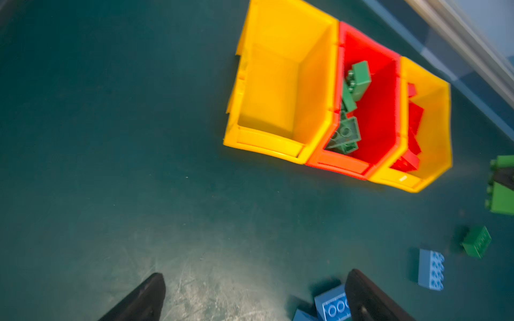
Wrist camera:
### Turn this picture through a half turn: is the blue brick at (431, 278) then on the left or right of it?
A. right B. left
B

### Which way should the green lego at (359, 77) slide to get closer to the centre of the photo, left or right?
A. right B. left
B

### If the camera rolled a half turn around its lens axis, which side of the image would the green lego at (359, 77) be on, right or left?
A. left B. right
A

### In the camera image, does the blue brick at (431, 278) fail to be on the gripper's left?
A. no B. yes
B

